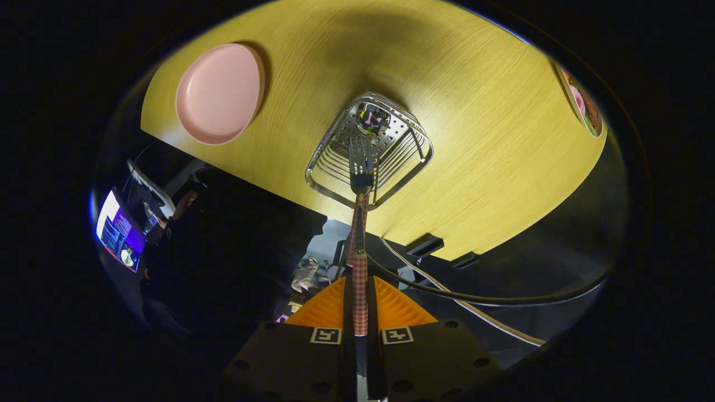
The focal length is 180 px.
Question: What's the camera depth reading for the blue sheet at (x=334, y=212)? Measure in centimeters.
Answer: blue sheet not found

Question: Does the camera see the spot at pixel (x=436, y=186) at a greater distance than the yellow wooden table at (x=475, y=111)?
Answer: yes

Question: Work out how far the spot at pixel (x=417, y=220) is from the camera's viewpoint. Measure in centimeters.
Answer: 32.3 cm

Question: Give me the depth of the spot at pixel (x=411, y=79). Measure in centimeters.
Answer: 14.5 cm

